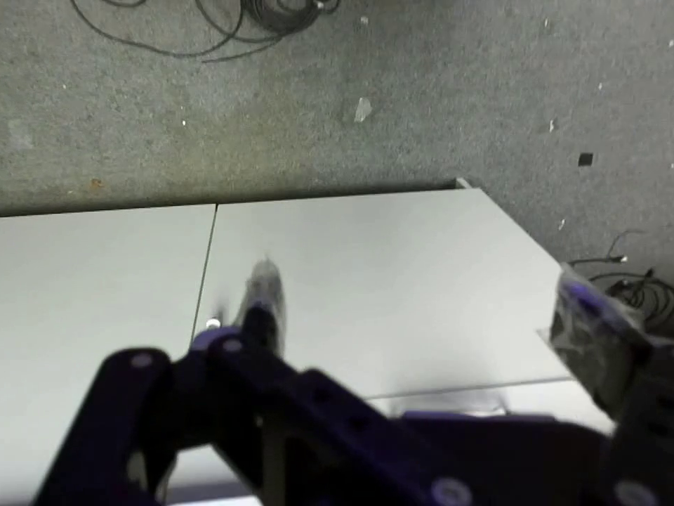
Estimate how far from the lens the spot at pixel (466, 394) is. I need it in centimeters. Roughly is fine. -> About 58 centimeters.
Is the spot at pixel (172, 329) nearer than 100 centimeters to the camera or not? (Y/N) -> Y.
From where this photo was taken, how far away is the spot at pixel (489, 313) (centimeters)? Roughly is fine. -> About 71 centimeters.
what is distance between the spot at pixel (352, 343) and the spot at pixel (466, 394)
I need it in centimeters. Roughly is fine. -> About 15 centimeters.
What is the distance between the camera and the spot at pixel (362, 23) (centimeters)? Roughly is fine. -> About 97 centimeters.
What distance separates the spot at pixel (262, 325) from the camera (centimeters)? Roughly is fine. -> About 13 centimeters.
